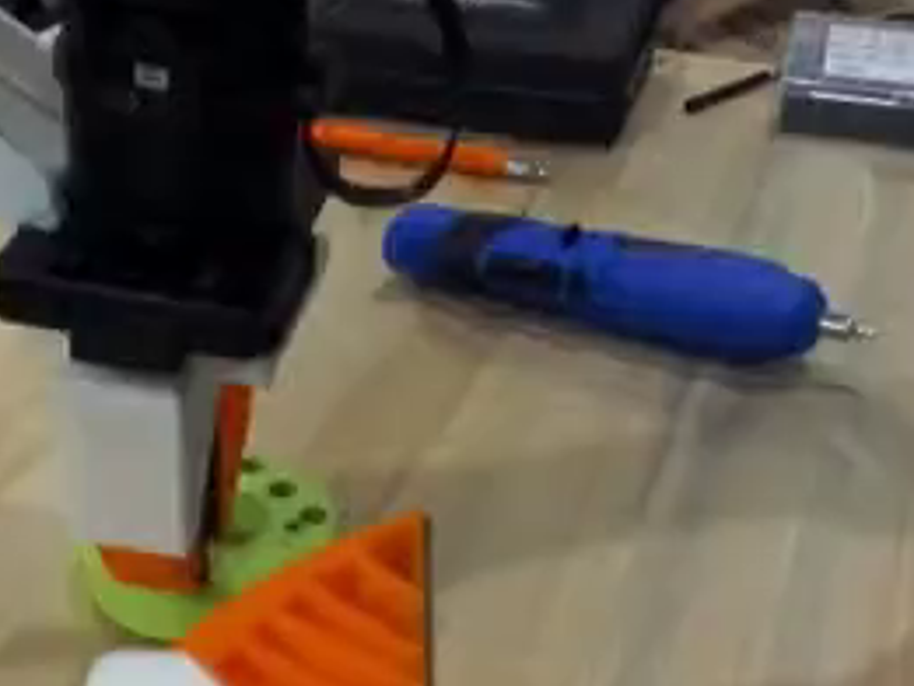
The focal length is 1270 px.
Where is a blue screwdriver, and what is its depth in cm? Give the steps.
Pixel: (705, 302)
Edge pixels: (385, 249), (872, 330)
Size in pixels = √((872 - 385)² + (330 - 249)²) = 494 px
Actual size ≈ 23.2 cm
Distance = focal length · actual size / size in pixels = 1270 · 23.2 / 494 = 59.6 cm
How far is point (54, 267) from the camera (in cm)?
30.4
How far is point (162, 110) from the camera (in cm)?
30.2
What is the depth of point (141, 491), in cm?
33.2
